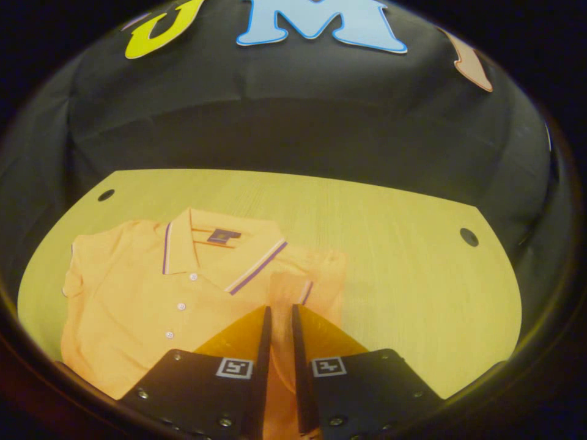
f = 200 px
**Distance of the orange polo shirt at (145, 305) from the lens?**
15.2 cm

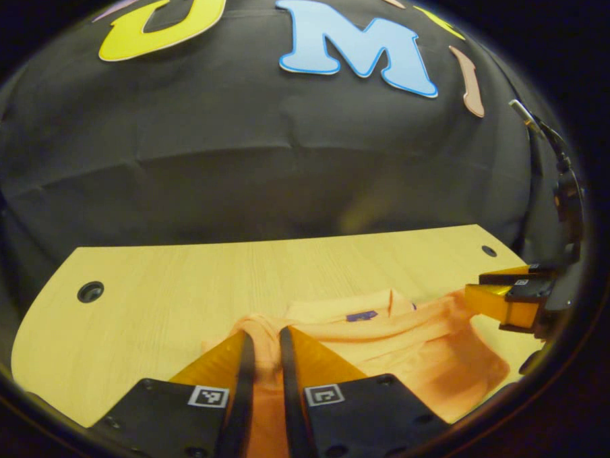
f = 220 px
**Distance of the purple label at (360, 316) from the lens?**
25.0 cm

